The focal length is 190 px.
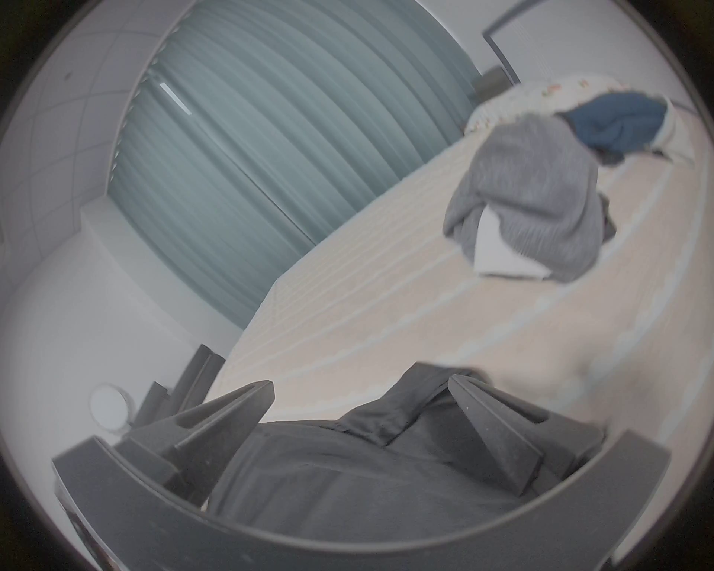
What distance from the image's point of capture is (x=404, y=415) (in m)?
0.145

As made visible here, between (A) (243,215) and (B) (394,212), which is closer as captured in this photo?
(B) (394,212)

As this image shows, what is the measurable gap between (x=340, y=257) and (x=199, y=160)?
5.028ft

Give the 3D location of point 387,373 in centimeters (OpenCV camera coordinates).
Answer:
(3.6, 10.0, 20.5)

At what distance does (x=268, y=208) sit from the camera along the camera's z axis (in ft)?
4.254

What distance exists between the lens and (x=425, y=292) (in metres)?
0.255

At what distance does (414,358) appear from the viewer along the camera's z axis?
0.639ft

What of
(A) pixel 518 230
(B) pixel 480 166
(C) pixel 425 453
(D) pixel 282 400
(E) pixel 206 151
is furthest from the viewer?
(E) pixel 206 151

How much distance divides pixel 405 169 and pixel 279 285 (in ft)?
3.548

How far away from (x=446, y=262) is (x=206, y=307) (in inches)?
101.65

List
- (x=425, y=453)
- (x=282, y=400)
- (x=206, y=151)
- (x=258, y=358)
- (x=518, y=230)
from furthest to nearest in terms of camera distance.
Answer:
(x=206, y=151)
(x=258, y=358)
(x=282, y=400)
(x=518, y=230)
(x=425, y=453)

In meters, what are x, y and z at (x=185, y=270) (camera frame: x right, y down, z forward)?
(-1.906, -0.161, 1.702)

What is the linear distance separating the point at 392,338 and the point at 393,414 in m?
0.100

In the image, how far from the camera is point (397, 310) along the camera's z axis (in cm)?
26.8

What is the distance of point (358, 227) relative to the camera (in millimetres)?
752

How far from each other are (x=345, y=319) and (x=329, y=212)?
3.680 ft

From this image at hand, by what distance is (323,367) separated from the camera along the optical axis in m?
0.290

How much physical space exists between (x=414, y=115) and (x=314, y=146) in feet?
2.160

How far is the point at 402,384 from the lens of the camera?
0.557 feet

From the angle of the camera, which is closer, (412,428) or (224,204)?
(412,428)

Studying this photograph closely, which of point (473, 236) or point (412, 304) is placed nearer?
point (473, 236)

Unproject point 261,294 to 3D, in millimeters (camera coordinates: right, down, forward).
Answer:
(-958, 94, 1827)

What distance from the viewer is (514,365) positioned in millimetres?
121
